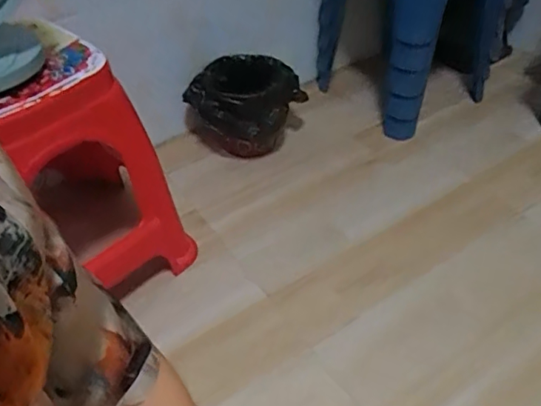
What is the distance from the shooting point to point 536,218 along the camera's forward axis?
1128mm

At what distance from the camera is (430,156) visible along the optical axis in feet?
4.16

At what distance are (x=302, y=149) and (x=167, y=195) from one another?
427 millimetres

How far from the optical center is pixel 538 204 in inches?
45.34

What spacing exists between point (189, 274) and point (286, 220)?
0.839 feet

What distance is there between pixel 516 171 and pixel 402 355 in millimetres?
587

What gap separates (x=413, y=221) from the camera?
3.664 feet

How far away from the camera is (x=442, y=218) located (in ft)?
3.73

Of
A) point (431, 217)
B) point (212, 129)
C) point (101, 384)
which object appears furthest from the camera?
point (212, 129)

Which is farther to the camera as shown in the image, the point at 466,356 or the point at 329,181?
the point at 329,181

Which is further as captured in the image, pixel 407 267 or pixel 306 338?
pixel 407 267

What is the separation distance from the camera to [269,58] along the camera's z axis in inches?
49.82

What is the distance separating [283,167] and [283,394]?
0.57 m

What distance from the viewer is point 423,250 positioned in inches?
41.78

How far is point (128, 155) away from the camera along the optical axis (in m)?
0.90

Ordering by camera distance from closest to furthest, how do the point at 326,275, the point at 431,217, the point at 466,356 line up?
the point at 466,356 → the point at 326,275 → the point at 431,217

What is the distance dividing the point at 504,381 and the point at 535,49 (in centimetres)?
93.6

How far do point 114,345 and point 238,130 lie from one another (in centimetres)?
90.3

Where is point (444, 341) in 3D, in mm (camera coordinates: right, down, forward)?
(302, 240, 929)

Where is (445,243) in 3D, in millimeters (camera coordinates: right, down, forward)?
(351, 81, 1074)

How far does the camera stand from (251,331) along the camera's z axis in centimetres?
94.6

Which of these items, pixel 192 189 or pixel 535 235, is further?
pixel 192 189

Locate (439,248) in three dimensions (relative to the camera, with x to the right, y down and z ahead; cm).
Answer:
(33.9, 9.1, 106.8)
